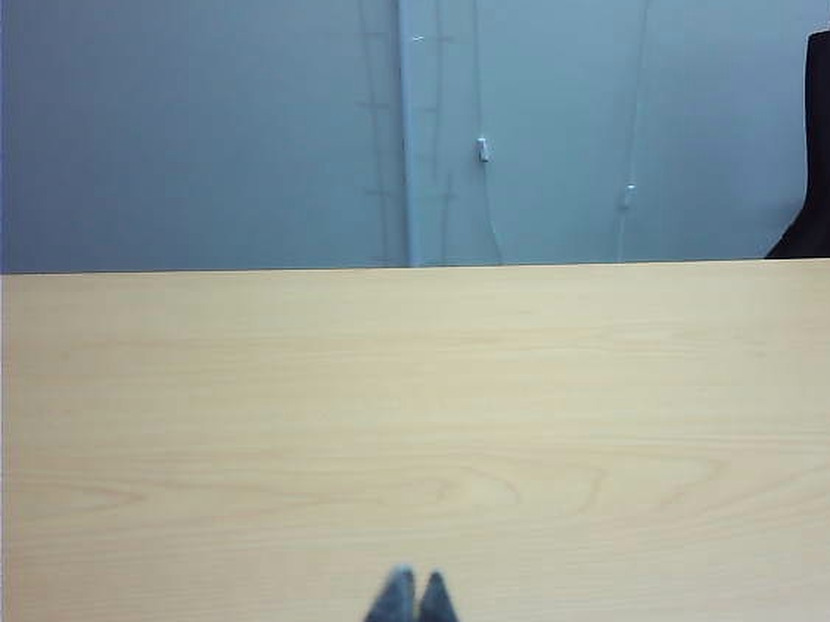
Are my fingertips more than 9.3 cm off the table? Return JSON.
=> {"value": true}
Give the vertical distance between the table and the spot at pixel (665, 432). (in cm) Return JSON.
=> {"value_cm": 0.0}
